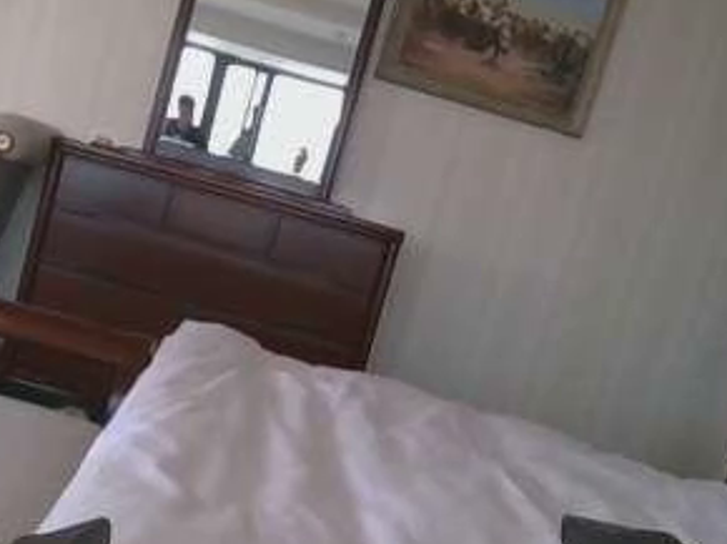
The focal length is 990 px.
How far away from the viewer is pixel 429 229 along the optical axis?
366.9cm

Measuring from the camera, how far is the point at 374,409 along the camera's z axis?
142.0 centimetres

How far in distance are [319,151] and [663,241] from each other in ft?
4.346

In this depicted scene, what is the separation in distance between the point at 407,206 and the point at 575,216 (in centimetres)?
62.6

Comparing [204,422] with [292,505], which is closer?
[292,505]

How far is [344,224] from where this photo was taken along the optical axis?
10.250ft

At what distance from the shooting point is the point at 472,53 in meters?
3.622

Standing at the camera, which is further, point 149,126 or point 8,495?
point 149,126

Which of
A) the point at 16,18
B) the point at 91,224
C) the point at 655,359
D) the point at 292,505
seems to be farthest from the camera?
the point at 655,359

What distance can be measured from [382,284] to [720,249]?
1.425 m

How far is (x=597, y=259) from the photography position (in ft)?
12.317

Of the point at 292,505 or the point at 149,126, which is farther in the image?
the point at 149,126

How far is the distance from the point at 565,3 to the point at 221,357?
2.615 m

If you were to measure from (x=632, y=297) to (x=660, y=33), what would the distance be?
3.159 ft

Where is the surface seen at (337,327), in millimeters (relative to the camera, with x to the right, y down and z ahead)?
(-88, 178, 3157)

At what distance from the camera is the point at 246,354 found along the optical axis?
1556 mm

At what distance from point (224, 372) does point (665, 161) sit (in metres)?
2.768

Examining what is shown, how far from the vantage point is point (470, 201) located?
3.679 m

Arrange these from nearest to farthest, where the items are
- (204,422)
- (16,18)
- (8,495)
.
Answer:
(204,422)
(8,495)
(16,18)

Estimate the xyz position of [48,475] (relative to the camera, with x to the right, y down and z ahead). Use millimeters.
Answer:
(-414, 268, 1263)

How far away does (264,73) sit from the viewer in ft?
11.541

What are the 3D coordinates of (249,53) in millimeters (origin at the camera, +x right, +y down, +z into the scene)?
(-407, -768, 3502)

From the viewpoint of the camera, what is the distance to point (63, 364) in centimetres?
305.6
